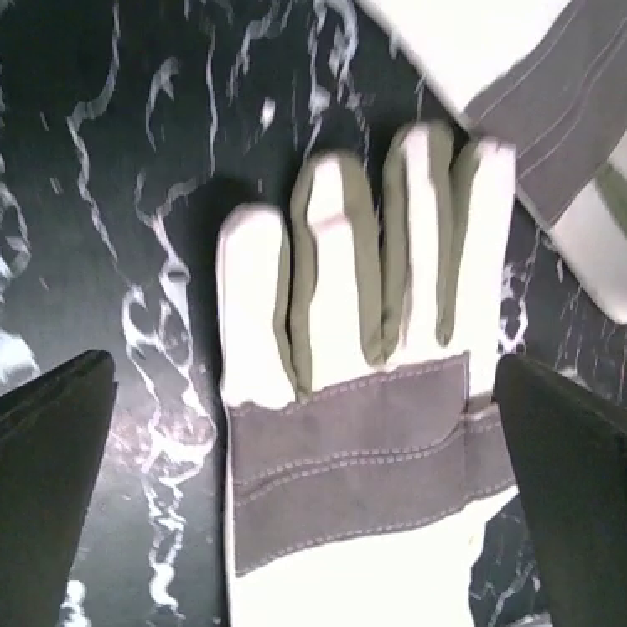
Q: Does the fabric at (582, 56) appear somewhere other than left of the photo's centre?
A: Yes.
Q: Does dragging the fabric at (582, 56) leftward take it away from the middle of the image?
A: No.
